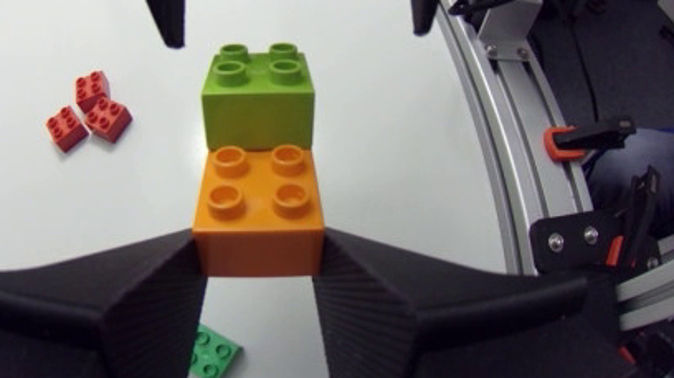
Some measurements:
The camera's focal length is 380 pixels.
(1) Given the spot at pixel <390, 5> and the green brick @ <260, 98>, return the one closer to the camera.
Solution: the green brick @ <260, 98>
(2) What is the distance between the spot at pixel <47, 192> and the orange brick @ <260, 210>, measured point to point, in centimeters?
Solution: 28.9 cm
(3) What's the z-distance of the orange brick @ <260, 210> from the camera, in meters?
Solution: 0.092 m
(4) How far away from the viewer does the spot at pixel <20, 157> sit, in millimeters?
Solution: 271 mm
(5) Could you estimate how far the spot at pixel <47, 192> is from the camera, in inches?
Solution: 10.3 in
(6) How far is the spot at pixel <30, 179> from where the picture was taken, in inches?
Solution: 10.4 in
